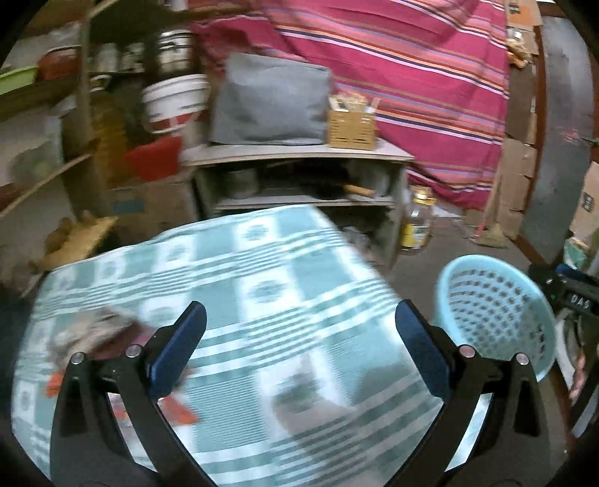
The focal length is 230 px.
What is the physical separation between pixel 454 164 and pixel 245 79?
1.16 meters

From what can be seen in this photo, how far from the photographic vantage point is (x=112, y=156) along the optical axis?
2.068 ft

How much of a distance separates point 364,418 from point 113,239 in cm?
93.1

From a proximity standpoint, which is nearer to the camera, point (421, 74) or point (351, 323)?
point (351, 323)

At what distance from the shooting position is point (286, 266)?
35.3cm

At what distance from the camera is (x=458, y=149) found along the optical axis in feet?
3.31

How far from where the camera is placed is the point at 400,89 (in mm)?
847

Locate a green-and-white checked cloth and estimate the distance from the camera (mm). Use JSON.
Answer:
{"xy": [262, 285], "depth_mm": 322}

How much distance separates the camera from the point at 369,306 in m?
0.28

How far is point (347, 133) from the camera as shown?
0.70m

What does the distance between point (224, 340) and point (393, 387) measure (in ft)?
0.65

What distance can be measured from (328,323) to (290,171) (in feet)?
2.85

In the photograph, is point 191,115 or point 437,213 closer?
point 191,115

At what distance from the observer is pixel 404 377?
7.58 inches

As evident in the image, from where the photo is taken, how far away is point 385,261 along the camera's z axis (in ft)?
3.21

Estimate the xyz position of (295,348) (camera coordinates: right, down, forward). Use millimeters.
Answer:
(-4, 123, 237)

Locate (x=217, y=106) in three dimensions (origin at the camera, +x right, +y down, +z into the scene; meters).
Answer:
(-0.331, -0.532, 0.783)
